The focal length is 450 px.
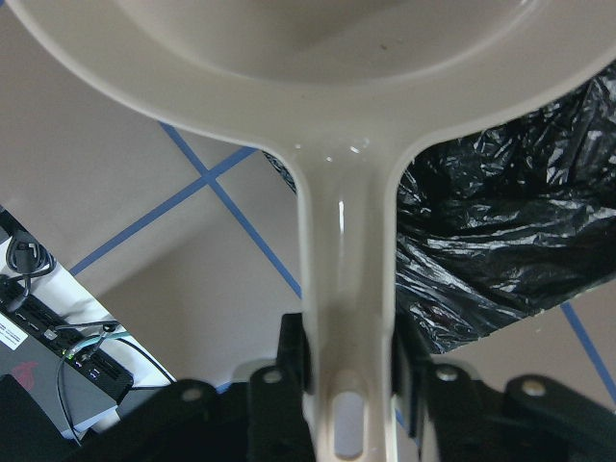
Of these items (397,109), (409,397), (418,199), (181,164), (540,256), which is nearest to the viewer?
(409,397)

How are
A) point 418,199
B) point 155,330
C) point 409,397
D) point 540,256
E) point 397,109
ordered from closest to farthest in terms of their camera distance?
point 409,397 < point 397,109 < point 540,256 < point 418,199 < point 155,330

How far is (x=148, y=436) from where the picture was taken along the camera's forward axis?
8.8cm

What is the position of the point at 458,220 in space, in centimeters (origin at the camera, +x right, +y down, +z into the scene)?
(12.5, -0.8, 39.2)

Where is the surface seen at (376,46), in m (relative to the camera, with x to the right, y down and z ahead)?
(0.024, -0.071, 0.174)

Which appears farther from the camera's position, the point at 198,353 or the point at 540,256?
the point at 198,353

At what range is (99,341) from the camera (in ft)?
2.106

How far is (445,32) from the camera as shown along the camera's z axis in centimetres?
16.9

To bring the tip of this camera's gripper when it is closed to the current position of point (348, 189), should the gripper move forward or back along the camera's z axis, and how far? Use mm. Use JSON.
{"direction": "back", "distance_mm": 19}

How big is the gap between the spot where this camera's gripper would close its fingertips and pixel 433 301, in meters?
0.239

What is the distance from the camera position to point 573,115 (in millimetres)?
372

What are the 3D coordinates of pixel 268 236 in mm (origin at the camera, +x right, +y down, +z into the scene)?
(-51, 7, 481)

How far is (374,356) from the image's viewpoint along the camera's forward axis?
14.3 centimetres

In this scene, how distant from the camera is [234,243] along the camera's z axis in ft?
1.613

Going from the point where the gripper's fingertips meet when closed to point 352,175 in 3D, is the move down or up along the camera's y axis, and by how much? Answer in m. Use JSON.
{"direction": "up", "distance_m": 0.056}

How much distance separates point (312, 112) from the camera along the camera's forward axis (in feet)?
0.515

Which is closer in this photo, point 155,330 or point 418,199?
point 418,199

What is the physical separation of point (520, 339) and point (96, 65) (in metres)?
0.487

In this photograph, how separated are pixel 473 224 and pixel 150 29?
0.999 ft

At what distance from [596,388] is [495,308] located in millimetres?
240

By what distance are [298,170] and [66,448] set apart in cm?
61.0

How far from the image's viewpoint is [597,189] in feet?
1.234

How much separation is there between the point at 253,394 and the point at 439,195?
33.1 centimetres

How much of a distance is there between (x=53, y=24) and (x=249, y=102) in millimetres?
63

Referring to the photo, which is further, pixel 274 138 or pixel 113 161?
pixel 113 161

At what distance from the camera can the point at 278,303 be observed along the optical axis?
20.44 inches

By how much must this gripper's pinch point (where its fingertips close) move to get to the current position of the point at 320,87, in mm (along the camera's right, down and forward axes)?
(-10, -95, 16)
